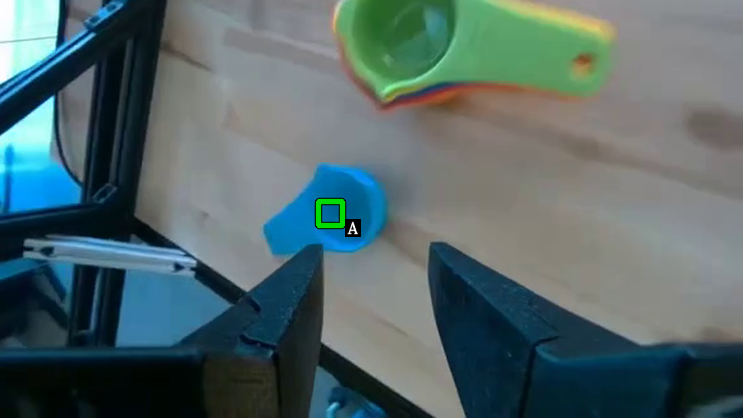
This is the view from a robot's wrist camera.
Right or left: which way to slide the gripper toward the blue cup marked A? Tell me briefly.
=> left
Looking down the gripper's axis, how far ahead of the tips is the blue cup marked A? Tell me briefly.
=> About 18.9 cm.
